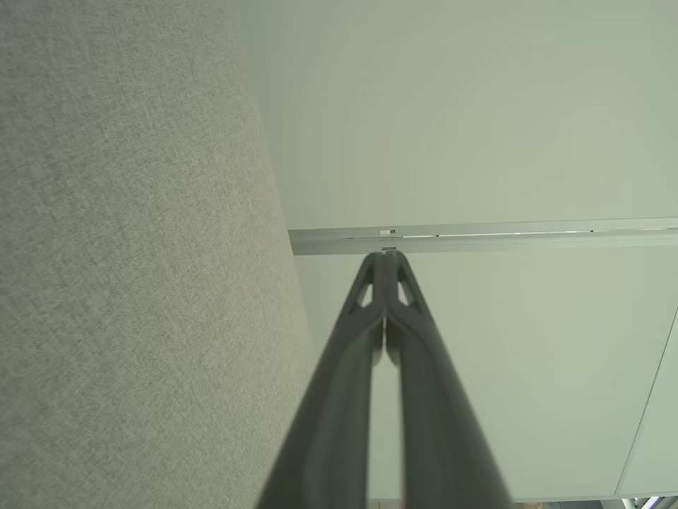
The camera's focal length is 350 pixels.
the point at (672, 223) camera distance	65.1 centimeters
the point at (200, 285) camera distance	25.1 centimeters
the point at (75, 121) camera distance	16.0 centimeters
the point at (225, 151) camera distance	29.0 centimeters
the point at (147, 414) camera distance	20.3 centimeters
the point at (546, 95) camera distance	57.9 centimeters
